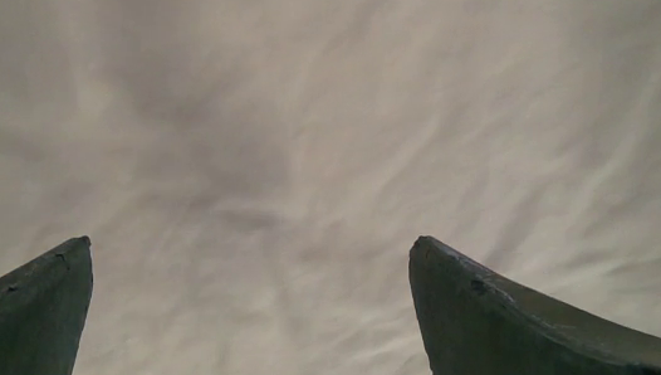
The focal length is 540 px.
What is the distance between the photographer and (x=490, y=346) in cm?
10.3

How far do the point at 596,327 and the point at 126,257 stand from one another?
155 mm

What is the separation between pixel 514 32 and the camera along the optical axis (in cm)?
22.5

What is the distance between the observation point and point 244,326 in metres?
0.215

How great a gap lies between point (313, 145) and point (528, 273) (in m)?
0.118

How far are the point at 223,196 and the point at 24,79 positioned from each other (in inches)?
3.15

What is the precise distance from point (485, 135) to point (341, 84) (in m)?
0.066

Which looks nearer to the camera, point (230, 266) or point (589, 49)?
point (230, 266)

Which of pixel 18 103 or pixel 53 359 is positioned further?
pixel 18 103

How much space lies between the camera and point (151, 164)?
18.9 cm

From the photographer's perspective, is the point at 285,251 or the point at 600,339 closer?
the point at 600,339

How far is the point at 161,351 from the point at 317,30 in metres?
0.136

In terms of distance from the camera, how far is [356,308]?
0.755 ft

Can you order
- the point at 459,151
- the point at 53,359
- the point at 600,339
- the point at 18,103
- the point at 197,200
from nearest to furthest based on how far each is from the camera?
1. the point at 600,339
2. the point at 53,359
3. the point at 18,103
4. the point at 197,200
5. the point at 459,151

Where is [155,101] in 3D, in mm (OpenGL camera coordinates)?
(-62, 30, -184)

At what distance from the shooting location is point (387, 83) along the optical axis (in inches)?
8.35

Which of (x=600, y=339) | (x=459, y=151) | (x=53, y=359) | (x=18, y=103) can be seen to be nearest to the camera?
(x=600, y=339)

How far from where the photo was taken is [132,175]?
18.7cm

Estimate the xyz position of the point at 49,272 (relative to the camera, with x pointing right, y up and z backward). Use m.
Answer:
(-0.061, -0.019, -0.111)

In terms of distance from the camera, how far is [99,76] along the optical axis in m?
0.176

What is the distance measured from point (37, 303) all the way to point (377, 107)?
5.70 inches

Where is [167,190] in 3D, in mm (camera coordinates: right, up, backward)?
(-60, -1, -192)

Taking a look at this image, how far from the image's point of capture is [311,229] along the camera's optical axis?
215mm
